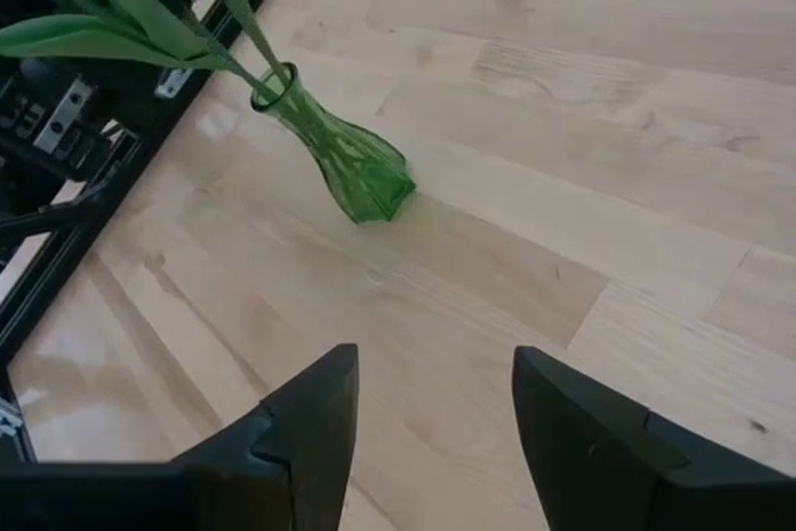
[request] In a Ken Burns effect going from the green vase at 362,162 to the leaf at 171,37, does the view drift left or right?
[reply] left
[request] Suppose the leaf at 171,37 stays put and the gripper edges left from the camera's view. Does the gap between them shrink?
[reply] yes
